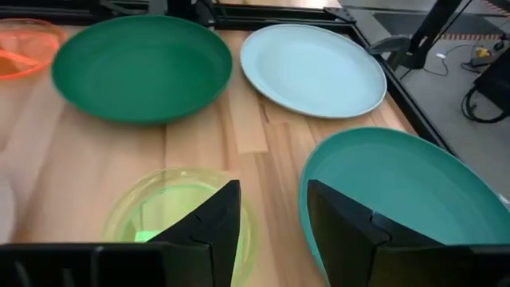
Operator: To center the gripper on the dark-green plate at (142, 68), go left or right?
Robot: left
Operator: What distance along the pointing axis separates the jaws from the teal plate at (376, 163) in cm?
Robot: 22.4
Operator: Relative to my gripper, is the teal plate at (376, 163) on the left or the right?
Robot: right
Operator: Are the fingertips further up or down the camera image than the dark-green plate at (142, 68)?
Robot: down
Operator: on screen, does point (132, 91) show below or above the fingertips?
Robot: above
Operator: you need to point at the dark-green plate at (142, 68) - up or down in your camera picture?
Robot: up
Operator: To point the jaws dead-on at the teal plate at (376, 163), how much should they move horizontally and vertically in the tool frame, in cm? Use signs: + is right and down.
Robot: 15.6, 8.9
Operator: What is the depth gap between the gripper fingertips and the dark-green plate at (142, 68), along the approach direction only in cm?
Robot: 32.6
